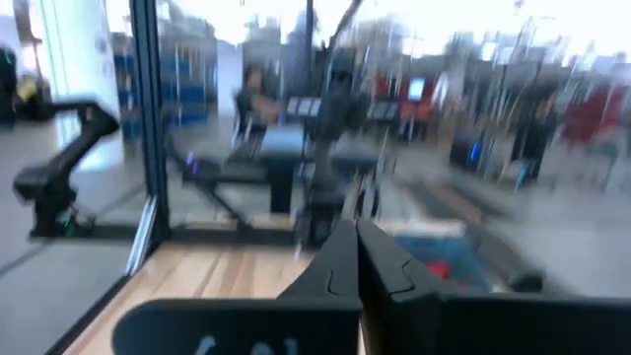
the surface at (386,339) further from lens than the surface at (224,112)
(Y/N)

N.

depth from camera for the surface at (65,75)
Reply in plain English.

11.2 feet from the camera.

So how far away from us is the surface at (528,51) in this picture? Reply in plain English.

About 13.6 feet from the camera.

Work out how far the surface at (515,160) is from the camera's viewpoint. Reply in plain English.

Maybe 14.5 feet.

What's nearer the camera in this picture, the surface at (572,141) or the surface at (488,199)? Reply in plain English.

It looks like the surface at (488,199) is nearer.

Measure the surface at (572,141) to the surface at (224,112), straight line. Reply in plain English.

They're about 16.2 feet apart.

